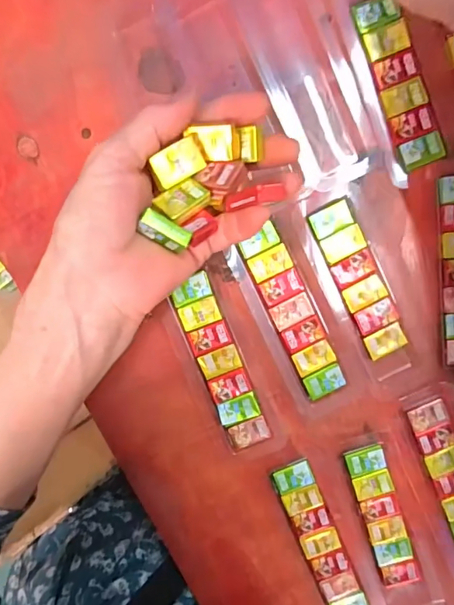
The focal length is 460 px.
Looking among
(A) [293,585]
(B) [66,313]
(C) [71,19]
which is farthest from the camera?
(A) [293,585]

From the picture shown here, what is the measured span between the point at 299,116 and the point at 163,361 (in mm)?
177

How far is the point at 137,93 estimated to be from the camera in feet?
0.951

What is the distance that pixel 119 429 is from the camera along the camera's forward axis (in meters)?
0.299

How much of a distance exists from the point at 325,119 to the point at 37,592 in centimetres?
38.9

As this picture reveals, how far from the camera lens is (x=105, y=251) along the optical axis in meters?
0.203

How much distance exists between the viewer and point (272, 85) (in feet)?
0.952

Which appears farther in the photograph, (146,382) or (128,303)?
(146,382)

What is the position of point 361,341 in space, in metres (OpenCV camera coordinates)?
(0.086, 0.026, 0.299)

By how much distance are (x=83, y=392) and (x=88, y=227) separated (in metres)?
0.086

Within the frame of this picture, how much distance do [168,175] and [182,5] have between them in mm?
129

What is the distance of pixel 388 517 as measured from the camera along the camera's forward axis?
0.306 meters

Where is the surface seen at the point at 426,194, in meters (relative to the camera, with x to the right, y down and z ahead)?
(0.124, -0.067, 0.297)

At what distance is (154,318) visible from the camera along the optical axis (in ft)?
0.981

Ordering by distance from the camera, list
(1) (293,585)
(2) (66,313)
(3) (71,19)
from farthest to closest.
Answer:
(1) (293,585) > (3) (71,19) > (2) (66,313)

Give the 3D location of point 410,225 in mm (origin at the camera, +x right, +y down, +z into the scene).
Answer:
(117, -48, 301)

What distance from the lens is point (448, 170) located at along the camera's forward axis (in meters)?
0.295

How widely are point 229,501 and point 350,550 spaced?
9.0cm

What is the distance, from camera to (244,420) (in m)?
0.296

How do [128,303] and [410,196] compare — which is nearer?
[128,303]

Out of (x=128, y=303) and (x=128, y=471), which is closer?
(x=128, y=303)

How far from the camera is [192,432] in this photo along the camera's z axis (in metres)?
0.305

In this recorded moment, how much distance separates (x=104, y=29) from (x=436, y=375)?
302mm
